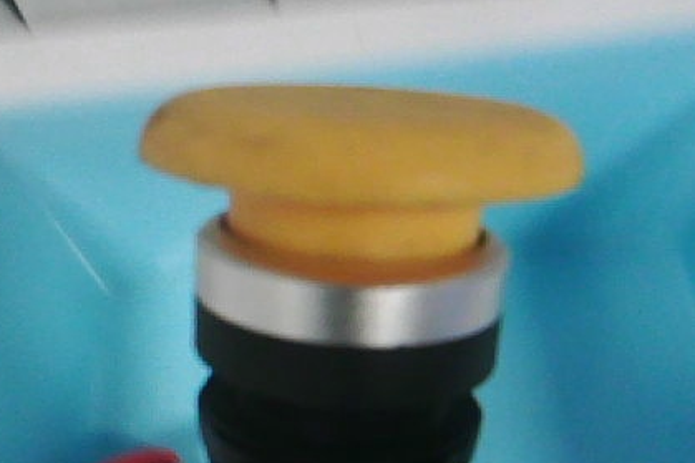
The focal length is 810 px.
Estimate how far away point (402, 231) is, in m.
0.080
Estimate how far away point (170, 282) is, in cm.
31.8
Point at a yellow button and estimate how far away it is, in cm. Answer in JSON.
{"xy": [337, 173], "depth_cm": 7.6}
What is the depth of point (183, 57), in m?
0.381
